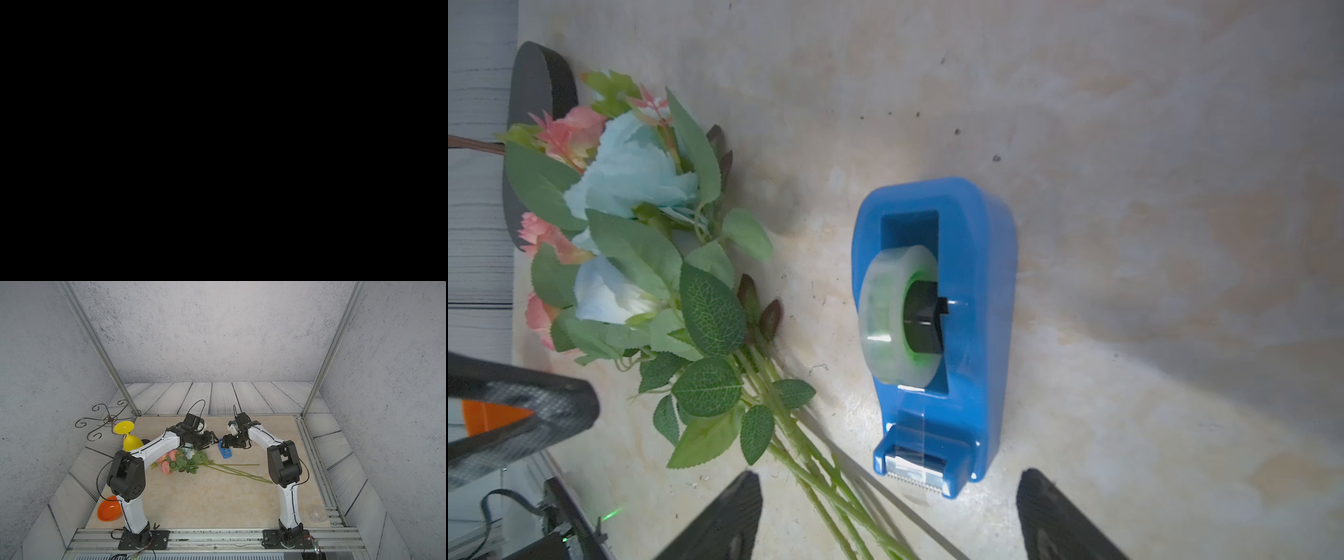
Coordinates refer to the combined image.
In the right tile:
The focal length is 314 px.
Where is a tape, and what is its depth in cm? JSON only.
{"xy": [887, 316], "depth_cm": 9.7}
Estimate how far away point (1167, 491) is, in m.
0.12
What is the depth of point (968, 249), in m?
0.10
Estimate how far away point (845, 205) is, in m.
0.18
